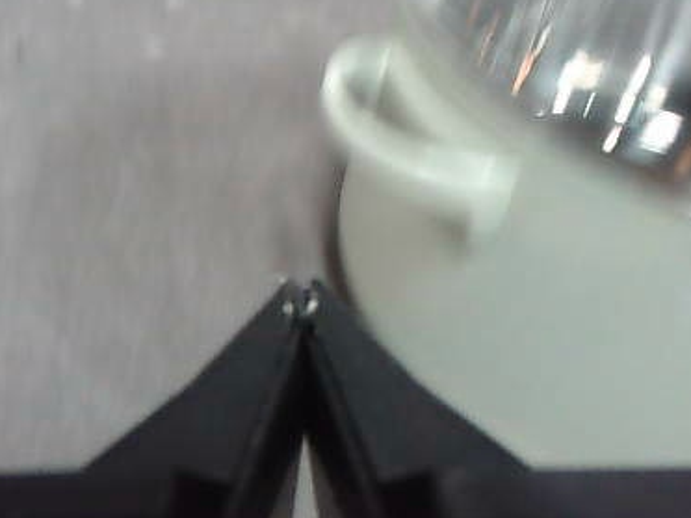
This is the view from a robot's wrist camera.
Horizontal alignment with the pot at (586, 270) requires moving which way, left or right? Reply in plain English.
Answer:
The answer is right.
How far in front of the end effector tip, along its axis, is the pot at (586, 270) in cm? Reply in plain English.
Answer:
Looks like 8.2 cm.
